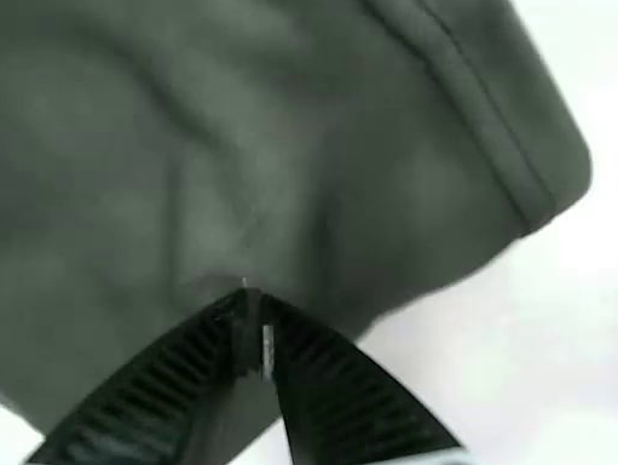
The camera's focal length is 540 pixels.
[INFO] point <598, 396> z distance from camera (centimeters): 18.9
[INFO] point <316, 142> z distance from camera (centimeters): 13.8
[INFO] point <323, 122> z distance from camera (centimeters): 13.6
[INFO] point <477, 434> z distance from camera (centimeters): 19.8
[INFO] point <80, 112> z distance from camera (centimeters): 13.2
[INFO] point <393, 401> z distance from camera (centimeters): 9.2
